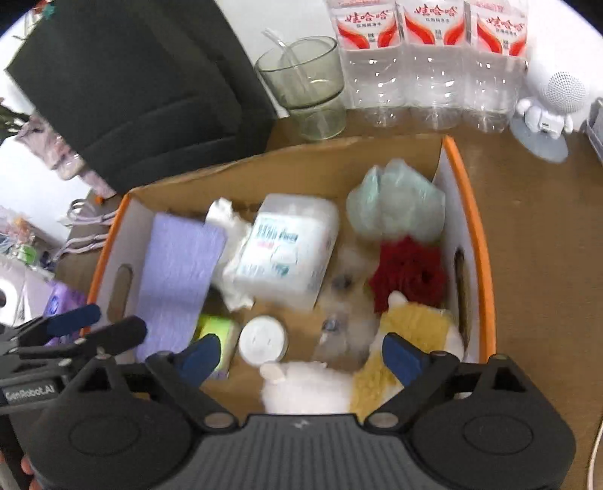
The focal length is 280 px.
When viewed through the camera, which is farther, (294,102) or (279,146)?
(279,146)

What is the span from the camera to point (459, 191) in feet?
0.519

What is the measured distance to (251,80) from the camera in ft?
0.884

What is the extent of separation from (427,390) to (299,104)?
282 mm

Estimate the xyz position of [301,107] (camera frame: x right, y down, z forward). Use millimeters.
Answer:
(-3, -172, 260)

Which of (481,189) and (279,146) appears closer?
(481,189)

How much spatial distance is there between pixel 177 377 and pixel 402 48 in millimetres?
286

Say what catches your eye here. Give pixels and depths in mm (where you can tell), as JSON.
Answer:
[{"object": "orange-rimmed cardboard box", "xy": [471, 211], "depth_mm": 144}, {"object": "glass", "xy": [309, 87]}, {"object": "red scrunchie", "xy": [407, 271], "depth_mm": 181}, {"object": "small clear packet", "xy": [352, 333]}, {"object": "green bag", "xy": [396, 207], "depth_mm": 188}, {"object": "yellow plush", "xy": [411, 336]}]

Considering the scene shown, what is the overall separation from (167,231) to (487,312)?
25.8cm

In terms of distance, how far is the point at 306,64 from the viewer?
20.9cm

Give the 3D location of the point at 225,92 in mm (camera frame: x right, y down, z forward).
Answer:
(-77, -176, 228)

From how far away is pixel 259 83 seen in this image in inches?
11.21

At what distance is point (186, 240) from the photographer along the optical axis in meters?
0.227

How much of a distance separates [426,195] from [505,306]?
0.110 m

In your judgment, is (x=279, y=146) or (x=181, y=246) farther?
(x=279, y=146)

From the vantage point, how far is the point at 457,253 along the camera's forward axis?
168mm

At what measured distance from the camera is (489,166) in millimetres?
227

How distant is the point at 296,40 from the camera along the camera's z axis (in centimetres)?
23.5
